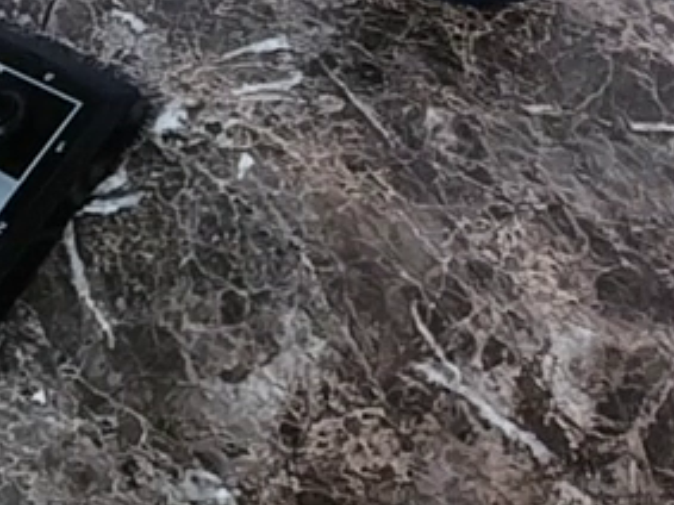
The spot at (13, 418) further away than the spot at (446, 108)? no
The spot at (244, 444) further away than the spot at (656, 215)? no
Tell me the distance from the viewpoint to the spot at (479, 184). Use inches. approx. 10.3 inches
